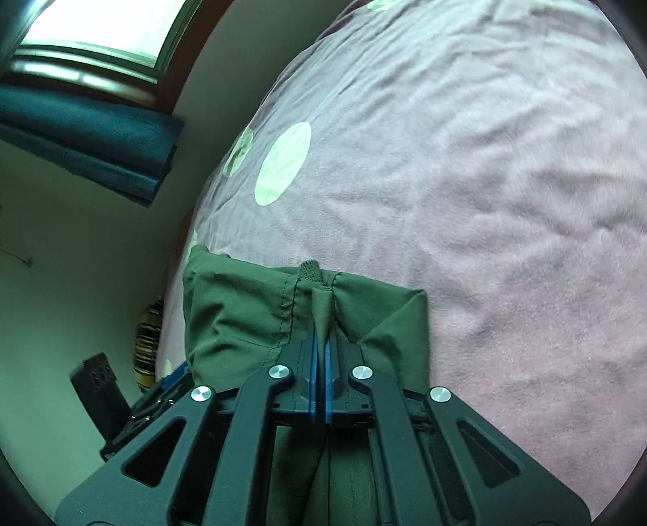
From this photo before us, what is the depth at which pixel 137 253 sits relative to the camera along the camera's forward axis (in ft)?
3.517

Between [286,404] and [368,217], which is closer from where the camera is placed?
[286,404]

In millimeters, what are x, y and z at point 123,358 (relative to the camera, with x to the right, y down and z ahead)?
(-1016, 495, 892)

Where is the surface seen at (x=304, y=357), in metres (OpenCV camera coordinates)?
(-0.008, 0.037, 0.092)

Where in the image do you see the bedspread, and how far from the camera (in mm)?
(485, 202), 84 mm

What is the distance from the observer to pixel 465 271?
89mm

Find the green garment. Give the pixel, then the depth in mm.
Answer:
(242, 316), 140 mm

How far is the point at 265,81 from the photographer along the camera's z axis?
0.456m

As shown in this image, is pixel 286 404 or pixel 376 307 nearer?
pixel 286 404

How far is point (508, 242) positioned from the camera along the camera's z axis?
7.4cm

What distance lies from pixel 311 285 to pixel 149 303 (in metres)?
1.327

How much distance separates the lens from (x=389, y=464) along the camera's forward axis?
0.042 meters

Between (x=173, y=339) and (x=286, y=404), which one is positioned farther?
(x=173, y=339)

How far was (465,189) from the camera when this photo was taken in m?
0.092

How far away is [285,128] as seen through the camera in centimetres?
26.2

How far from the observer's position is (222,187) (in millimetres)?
420

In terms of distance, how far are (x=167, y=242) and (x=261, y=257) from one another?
1.178 m

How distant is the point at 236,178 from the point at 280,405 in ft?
1.198

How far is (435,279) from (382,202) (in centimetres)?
5.1
